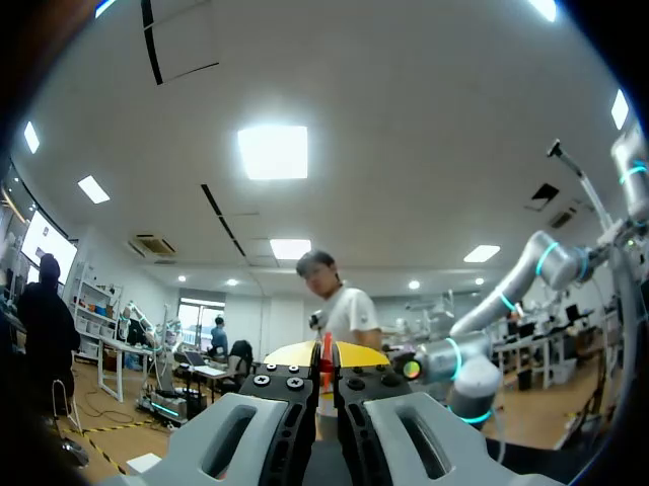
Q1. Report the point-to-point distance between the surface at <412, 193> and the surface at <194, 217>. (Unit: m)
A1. 2.8 m

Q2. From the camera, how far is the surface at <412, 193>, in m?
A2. 2.3 m

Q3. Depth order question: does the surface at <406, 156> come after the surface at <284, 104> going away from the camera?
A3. Yes

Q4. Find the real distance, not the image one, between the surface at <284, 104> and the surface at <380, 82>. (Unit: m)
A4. 0.7 m

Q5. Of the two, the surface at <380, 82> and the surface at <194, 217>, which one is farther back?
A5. The surface at <194, 217>

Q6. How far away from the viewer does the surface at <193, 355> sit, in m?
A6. 1.8 m

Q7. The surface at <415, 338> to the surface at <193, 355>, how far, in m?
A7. 2.5 m

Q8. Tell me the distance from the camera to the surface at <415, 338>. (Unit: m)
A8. 2.1 m

